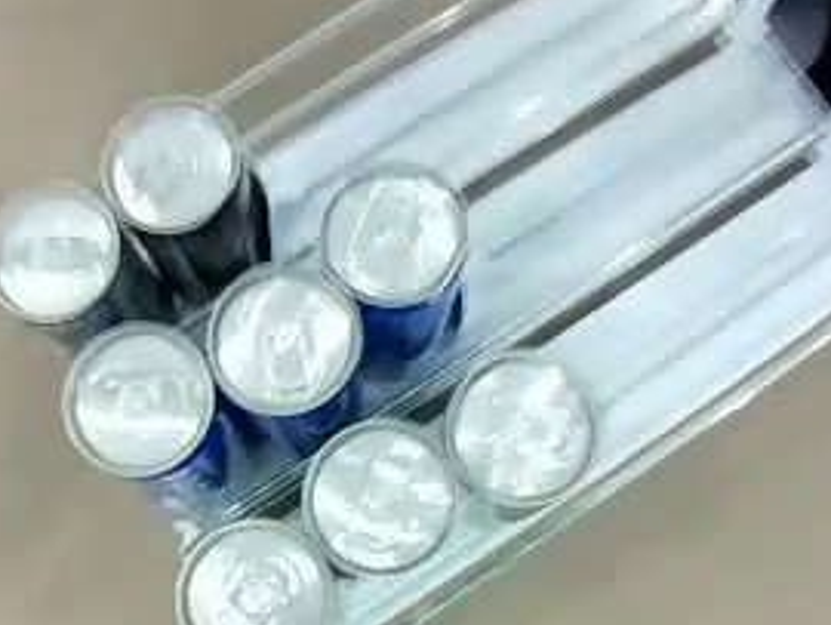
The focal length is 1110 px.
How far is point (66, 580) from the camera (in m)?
0.499
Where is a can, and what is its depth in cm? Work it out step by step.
Pixel: (180, 183)
Edges: (133, 230), (242, 155)
Size in the image = √((242 − 133)² + (230 − 155)²) = 132 px
Physical size ≈ 4.8 cm
Depth = focal length × physical size / size in the image = 1110 × 4.8 / 132 = 40.4 cm
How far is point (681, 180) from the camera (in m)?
0.514
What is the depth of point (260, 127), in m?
0.528
